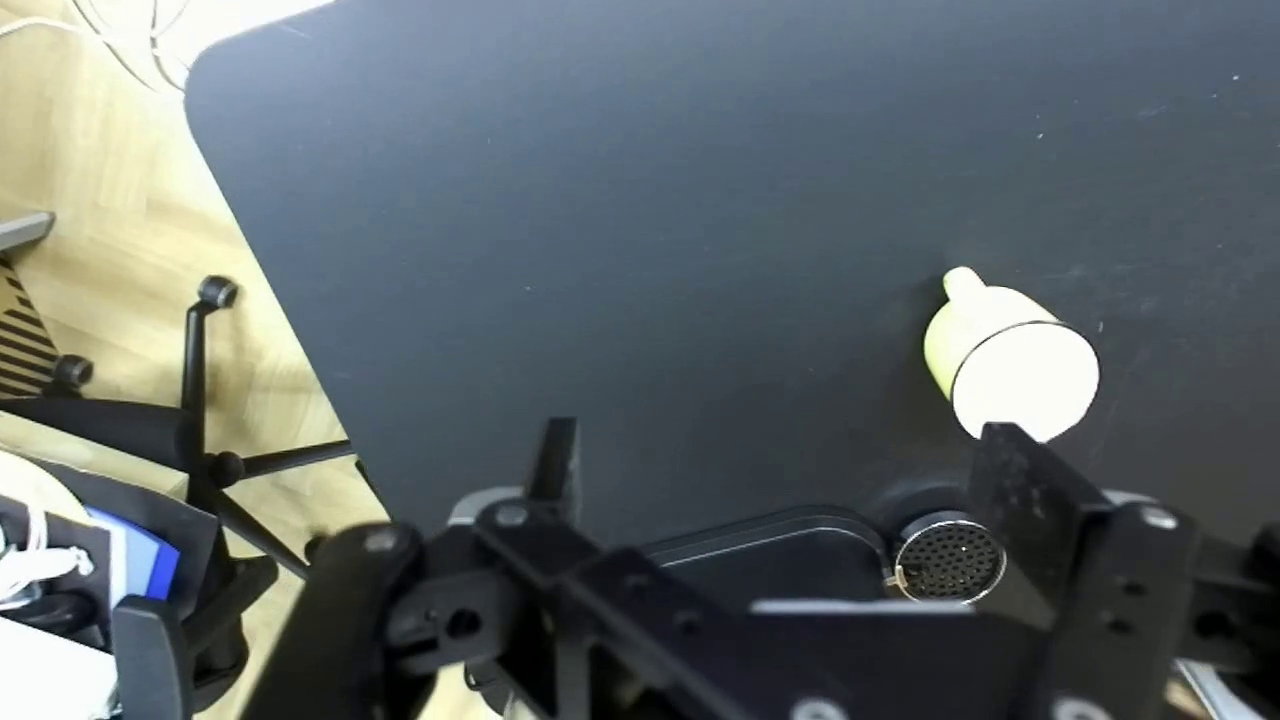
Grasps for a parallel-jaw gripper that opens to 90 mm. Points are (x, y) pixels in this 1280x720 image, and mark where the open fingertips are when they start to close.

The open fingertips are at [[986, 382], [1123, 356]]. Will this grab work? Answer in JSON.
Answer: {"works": false, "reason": "finger_hits_object"}

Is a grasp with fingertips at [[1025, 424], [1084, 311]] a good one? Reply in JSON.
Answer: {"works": true}

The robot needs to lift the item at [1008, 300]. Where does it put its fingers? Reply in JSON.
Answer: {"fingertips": [[1018, 414], [1050, 296]]}

